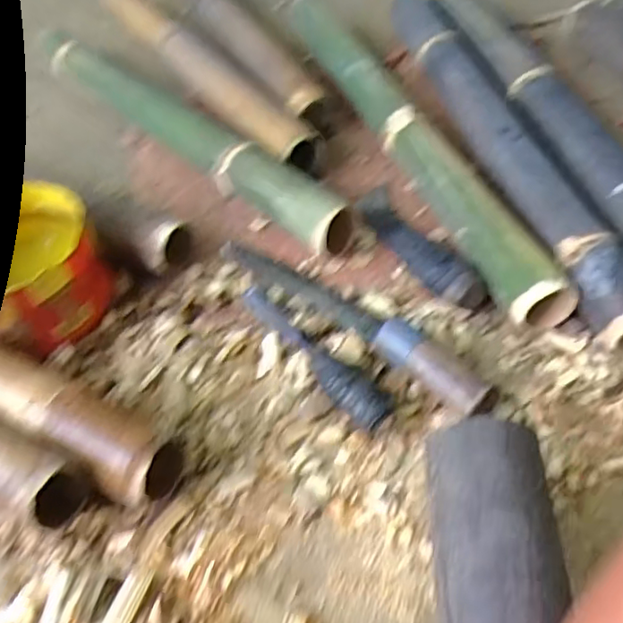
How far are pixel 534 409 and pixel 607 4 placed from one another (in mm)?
621

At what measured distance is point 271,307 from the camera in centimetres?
57.6

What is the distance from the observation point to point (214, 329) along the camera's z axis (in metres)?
0.564

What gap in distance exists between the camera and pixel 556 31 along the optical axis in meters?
0.858

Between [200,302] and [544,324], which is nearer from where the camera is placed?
[544,324]

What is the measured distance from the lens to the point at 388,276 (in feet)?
1.948

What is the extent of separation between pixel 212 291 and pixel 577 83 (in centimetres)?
56.1

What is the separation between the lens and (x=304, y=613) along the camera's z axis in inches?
16.42

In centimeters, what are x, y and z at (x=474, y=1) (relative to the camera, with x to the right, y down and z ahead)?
(23.3, -44.2, 86.0)

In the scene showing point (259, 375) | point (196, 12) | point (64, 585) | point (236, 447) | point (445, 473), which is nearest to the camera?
point (445, 473)

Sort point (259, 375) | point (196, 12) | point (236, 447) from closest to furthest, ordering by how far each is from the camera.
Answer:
point (236, 447) → point (259, 375) → point (196, 12)

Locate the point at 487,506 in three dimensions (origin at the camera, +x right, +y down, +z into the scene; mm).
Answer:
(102, 113, 349)

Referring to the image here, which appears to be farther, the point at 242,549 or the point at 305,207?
the point at 305,207

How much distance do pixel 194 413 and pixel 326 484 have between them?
13.4 centimetres

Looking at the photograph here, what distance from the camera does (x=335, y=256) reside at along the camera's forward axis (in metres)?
0.617

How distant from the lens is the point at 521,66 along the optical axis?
79.7 centimetres

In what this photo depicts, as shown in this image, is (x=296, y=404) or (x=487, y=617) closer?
(x=487, y=617)

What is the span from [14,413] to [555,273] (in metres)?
0.459

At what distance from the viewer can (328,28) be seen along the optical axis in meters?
0.867

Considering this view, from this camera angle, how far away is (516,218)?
0.582 meters

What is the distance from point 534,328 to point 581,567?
20.2 cm

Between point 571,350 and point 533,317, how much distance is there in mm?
42

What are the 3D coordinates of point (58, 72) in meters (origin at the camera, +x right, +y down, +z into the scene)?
(-0.360, -0.340, 0.857)
